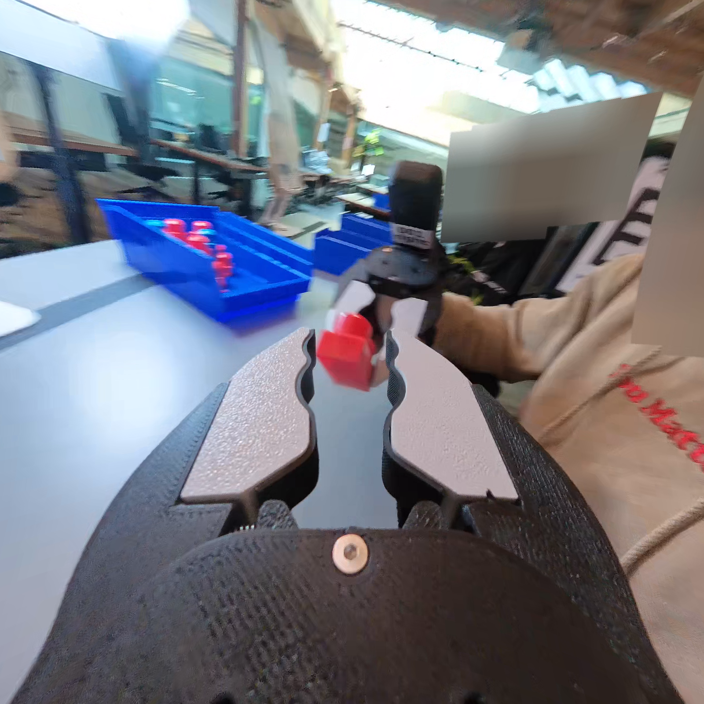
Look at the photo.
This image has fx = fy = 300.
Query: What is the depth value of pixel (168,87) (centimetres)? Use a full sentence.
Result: Pixel (168,87) has a depth from the camera of 459.4cm.
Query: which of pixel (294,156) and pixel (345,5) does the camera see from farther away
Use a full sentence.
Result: Looking at pixel (294,156) and pixel (345,5), the one further back is pixel (345,5).
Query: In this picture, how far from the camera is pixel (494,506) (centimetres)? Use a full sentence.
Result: The depth of pixel (494,506) is 6.1cm.
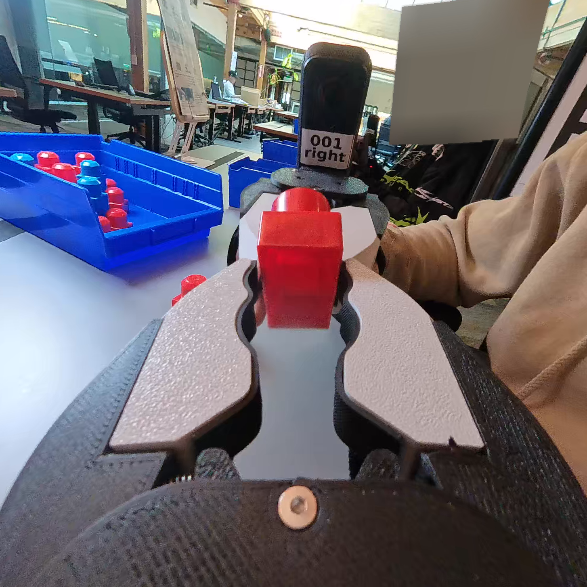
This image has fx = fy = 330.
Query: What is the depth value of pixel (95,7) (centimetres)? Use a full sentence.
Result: Pixel (95,7) has a depth from the camera of 463.1cm.
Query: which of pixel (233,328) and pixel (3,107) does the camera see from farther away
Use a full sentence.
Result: Looking at pixel (233,328) and pixel (3,107), the one further back is pixel (3,107).
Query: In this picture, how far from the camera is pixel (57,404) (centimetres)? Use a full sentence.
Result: The depth of pixel (57,404) is 23.8cm.
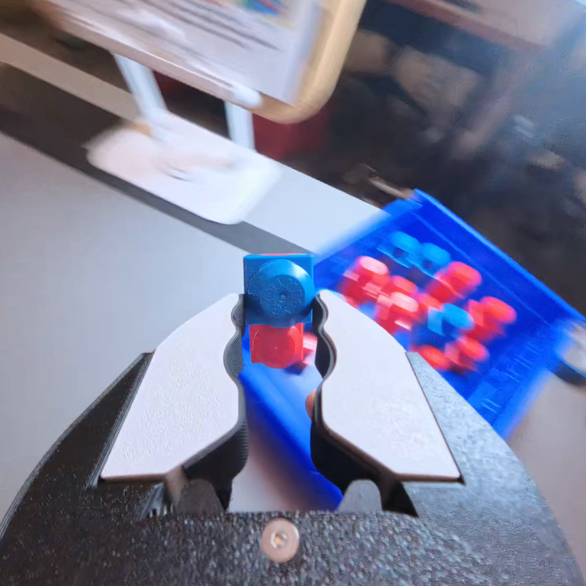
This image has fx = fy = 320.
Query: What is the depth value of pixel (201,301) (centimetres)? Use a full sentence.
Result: Pixel (201,301) has a depth from the camera of 36.9cm.
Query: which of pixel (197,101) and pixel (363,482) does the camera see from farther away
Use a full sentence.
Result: Looking at pixel (197,101) and pixel (363,482), the one further back is pixel (197,101).
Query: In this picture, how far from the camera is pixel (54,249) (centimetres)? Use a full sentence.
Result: The depth of pixel (54,249) is 36.7cm.
